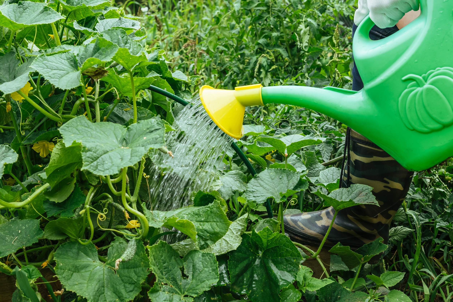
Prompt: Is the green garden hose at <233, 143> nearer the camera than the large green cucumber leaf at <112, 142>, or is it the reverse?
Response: The large green cucumber leaf

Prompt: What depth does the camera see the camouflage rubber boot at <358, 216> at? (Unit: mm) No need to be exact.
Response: 1229 millimetres

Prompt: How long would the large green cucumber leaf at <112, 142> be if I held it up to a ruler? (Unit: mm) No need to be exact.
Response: 151 millimetres

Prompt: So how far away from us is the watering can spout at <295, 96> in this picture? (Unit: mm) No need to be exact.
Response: 994 millimetres

